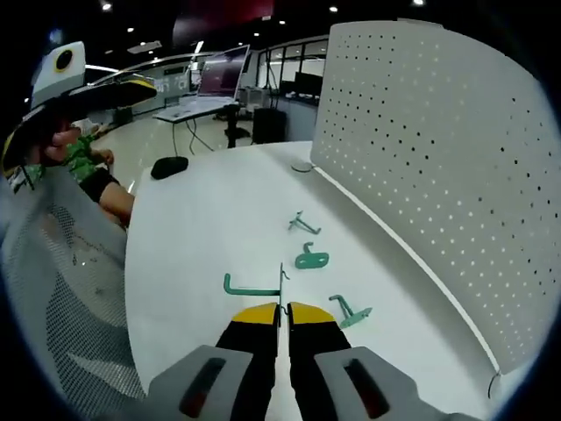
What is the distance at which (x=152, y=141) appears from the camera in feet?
8.799

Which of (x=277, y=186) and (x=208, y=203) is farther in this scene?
(x=277, y=186)

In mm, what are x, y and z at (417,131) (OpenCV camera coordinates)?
(197, -126, 198)

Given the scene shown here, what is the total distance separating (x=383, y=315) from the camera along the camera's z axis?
0.182 meters

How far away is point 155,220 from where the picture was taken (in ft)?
0.858

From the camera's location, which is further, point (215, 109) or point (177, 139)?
point (177, 139)

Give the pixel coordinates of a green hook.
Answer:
(255,292)

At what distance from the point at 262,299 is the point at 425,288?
0.805 feet

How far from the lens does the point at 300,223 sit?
294mm

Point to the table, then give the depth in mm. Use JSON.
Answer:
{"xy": [202, 228], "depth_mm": 263}

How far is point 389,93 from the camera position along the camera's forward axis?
0.211m

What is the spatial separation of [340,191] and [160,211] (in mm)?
360

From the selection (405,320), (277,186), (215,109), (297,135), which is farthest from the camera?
(297,135)

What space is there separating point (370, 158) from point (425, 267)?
217 millimetres

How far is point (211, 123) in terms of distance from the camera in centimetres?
365.1

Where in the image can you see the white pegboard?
[438,149]

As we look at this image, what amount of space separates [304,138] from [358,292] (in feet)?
7.419

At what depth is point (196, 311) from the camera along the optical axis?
16.8cm

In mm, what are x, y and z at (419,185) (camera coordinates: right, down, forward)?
(206, -48, 224)

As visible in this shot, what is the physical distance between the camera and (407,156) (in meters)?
0.229
